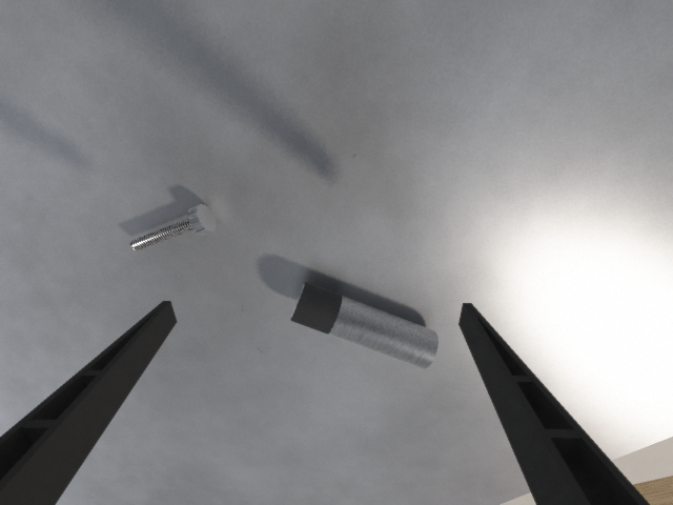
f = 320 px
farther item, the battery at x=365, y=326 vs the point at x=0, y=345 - The point at x=0, y=345.
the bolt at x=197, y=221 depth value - 13 cm.
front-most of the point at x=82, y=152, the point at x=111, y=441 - The point at x=82, y=152.
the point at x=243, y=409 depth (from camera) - 19 cm.
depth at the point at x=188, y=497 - 24 cm.
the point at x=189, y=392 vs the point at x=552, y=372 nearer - The point at x=552, y=372.
